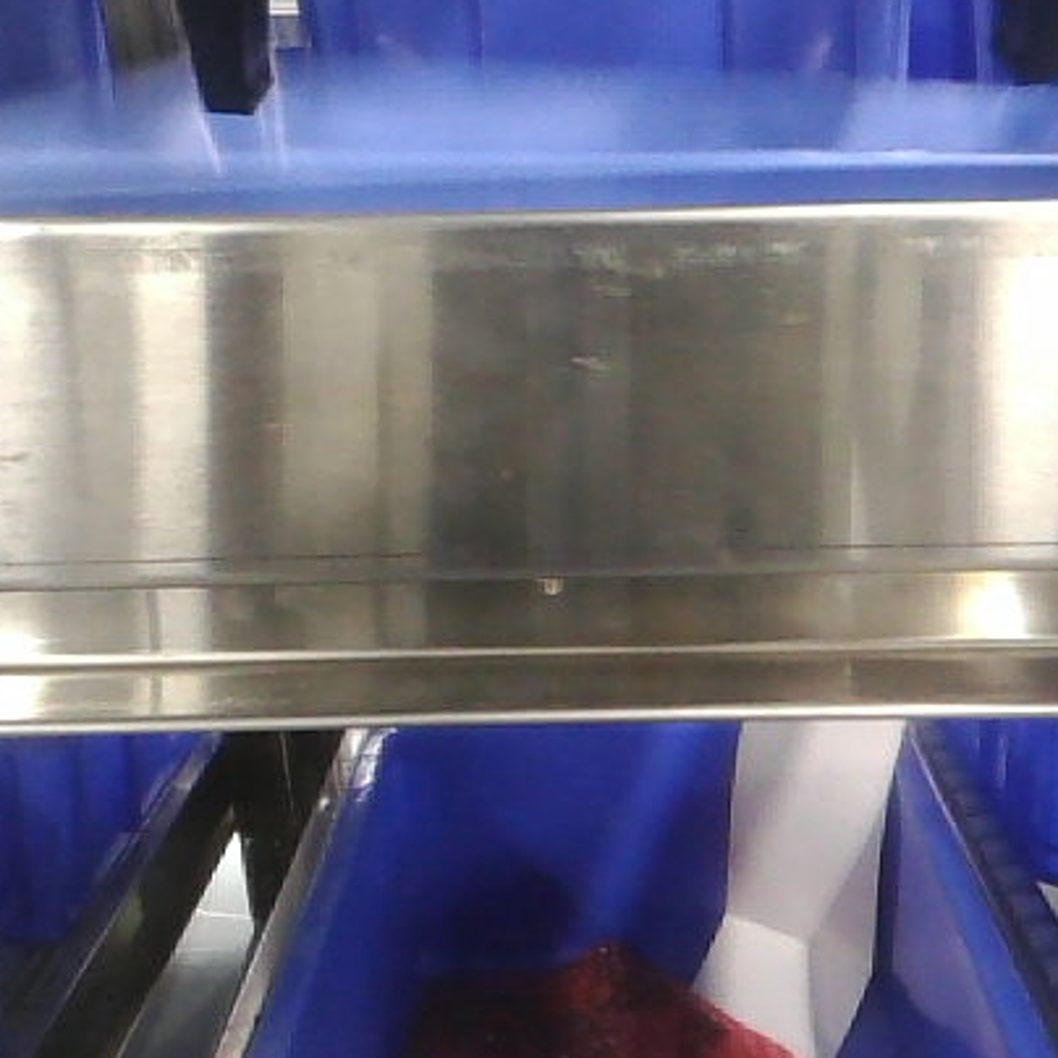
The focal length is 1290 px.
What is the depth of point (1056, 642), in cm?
28.2
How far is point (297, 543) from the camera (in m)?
0.242
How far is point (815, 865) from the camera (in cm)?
83.4
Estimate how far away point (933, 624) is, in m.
0.281
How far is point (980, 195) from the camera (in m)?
0.278
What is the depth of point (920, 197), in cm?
27.8
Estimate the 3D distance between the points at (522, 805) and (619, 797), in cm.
6.6
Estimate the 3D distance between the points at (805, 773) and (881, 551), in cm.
61.1
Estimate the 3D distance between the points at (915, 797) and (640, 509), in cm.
58.9
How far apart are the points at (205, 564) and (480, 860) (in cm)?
67.7
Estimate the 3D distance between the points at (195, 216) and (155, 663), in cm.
9.9
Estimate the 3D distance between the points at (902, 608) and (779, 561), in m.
0.048
